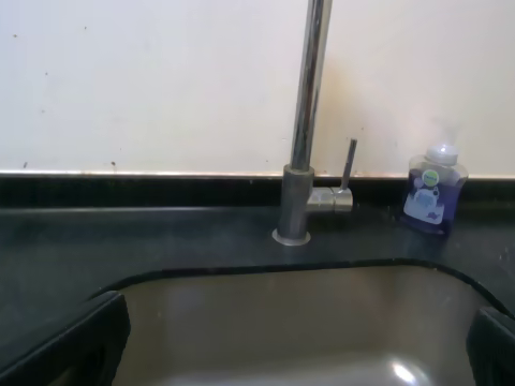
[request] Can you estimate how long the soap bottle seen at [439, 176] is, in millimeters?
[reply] around 127 mm
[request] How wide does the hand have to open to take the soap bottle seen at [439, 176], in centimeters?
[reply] around 7.3 cm
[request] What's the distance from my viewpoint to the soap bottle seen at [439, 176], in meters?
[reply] around 0.487 m
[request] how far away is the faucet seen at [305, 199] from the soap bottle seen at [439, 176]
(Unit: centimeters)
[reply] around 20.3 cm
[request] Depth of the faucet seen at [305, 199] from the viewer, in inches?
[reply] around 16.4 in
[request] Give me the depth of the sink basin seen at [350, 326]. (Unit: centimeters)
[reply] around 44.8 cm
